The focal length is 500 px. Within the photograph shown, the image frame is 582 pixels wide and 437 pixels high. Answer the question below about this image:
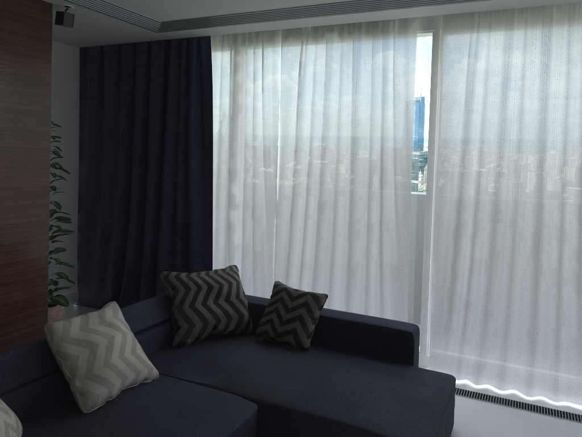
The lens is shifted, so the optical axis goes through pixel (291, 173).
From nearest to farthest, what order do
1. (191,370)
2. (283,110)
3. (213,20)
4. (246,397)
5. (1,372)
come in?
(1,372)
(246,397)
(191,370)
(213,20)
(283,110)

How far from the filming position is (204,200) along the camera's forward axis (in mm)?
4421

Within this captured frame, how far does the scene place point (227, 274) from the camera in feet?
11.5

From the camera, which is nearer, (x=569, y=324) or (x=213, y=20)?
(x=569, y=324)

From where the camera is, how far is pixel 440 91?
3544 millimetres

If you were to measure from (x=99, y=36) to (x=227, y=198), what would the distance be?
72.2 inches

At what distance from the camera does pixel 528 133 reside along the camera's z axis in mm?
3339

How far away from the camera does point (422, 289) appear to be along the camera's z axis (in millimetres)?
3776

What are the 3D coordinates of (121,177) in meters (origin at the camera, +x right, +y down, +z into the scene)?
(-1.61, 0.04, 4.77)

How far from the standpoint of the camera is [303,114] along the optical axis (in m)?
4.02

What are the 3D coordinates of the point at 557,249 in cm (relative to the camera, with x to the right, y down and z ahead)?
(172, 49, 324)

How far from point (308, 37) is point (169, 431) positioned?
2926 millimetres

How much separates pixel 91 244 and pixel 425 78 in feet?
11.6

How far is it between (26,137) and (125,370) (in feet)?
5.78

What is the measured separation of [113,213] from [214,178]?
1166 mm

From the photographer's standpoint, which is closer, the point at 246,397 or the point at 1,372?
the point at 1,372

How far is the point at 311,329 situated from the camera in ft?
10.5

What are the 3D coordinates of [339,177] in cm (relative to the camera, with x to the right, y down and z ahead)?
(38, 3, 393)

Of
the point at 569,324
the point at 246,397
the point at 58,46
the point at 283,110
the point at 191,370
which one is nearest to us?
the point at 246,397

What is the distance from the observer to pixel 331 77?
3921 mm

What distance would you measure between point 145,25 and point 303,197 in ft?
6.15

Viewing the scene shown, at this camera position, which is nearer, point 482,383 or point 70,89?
point 482,383

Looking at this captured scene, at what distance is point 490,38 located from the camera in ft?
11.1
